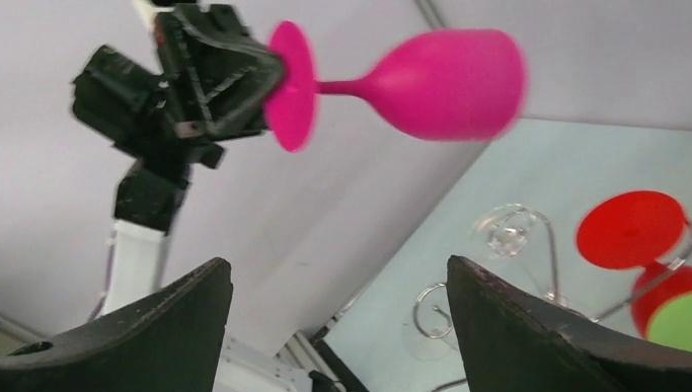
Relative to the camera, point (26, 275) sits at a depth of 75 centimetres.
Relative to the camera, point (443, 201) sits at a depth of 103 centimetres.
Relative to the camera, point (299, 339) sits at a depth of 100 centimetres.
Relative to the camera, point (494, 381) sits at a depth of 10 centimetres.
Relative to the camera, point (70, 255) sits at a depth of 78 centimetres.
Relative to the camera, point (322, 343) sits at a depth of 95 centimetres.
